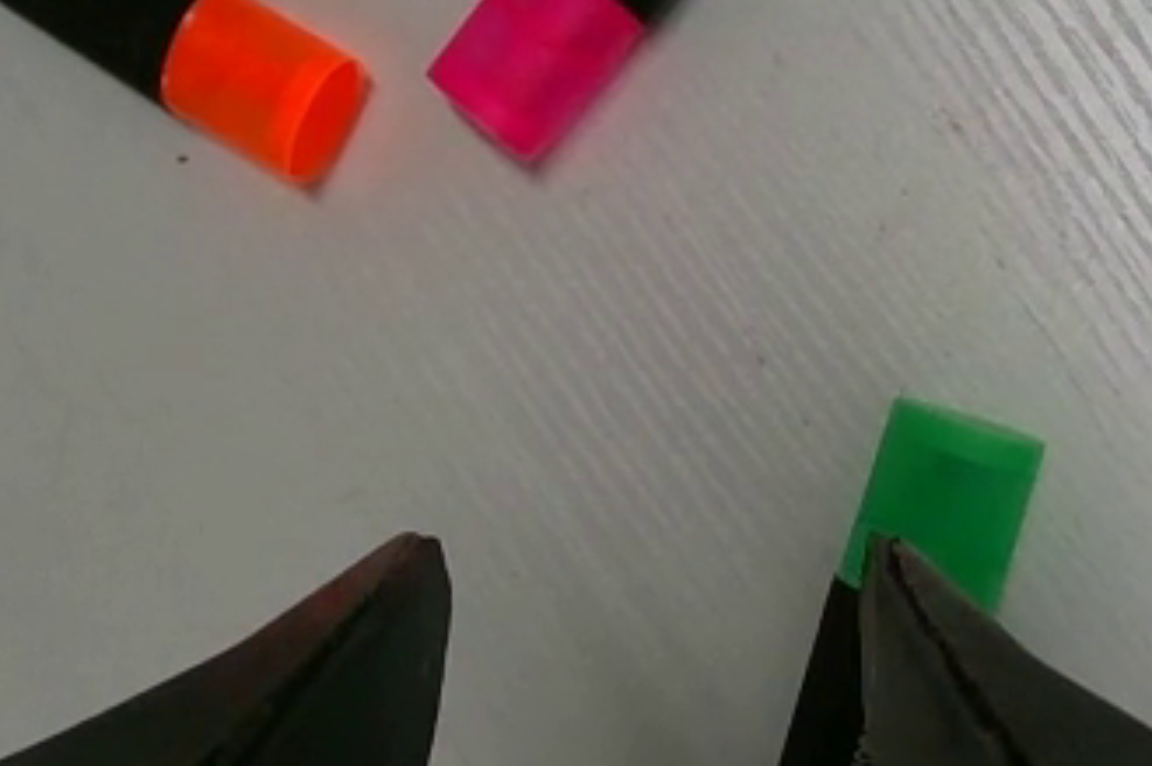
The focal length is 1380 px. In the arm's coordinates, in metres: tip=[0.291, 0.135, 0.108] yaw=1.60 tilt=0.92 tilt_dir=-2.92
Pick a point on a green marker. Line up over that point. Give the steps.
Green marker: pixel (954, 477)
Spot straight below the gripper: (807, 519)
Error right in the picture ≈ 0.027 m
Error up in the picture ≈ 0.008 m
Picture right, in the arm's axes = (cos(yaw), sin(yaw)) = (cos(1.60), sin(1.60)) = (-0.029, 1.000)
Picture up, in the arm's axes = (-sin(yaw), cos(yaw)) = (-1.000, -0.029)
Move = error right × picture right + error up × picture up = 0.027 × (-0.029, 1.000) + 0.008 × (-1.000, -0.029) = (-0.009, 0.027) m
Target = tip + move = (0.291, 0.135) + (-0.009, 0.027) = (0.282, 0.162) m
Length of the move = √((-0.009)² + 0.027²) = 0.028 m
Lined up before the move (within 0.02 m)? 0.028 ≥ 0.02, so no
